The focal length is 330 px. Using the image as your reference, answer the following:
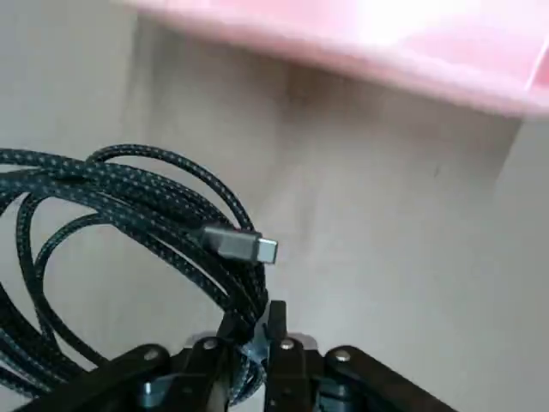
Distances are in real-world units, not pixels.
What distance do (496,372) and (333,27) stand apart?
34.3 centimetres

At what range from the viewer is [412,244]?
296 mm

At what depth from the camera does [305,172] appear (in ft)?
0.97

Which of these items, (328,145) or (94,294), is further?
(94,294)

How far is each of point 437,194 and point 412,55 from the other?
116 mm

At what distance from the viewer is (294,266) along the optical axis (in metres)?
0.32

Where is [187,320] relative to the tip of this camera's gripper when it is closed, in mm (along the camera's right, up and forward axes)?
(-83, -63, 186)

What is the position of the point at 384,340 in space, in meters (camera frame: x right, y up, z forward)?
(0.105, -0.125, 0.318)

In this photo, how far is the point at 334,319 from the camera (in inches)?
12.64

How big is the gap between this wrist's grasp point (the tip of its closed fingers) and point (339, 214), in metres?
0.16

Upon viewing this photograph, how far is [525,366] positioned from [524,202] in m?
0.15

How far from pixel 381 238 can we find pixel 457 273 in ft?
0.25

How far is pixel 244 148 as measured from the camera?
0.30 metres

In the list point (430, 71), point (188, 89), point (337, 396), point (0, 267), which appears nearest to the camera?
point (337, 396)

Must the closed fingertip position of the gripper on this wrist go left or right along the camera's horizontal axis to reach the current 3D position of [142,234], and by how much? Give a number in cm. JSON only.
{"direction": "left", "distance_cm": 4.5}

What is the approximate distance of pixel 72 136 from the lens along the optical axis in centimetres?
31.7

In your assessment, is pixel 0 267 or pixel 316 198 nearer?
pixel 316 198

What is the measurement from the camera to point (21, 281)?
1.172 feet

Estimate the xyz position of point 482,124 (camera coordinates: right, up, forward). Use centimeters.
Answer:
(16.7, 7.0, 26.7)

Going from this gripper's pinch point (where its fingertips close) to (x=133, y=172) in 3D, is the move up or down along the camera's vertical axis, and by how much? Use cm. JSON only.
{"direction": "up", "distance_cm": 6.6}

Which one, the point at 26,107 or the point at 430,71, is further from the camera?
the point at 26,107

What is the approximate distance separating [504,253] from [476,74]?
0.15m

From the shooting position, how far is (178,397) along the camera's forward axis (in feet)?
0.25

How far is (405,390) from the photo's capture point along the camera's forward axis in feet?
0.28

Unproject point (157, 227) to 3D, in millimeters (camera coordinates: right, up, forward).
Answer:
(-46, -7, 129)

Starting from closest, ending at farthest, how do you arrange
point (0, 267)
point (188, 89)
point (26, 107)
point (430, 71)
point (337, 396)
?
1. point (337, 396)
2. point (430, 71)
3. point (188, 89)
4. point (26, 107)
5. point (0, 267)

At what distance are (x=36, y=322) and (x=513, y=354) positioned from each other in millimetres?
478
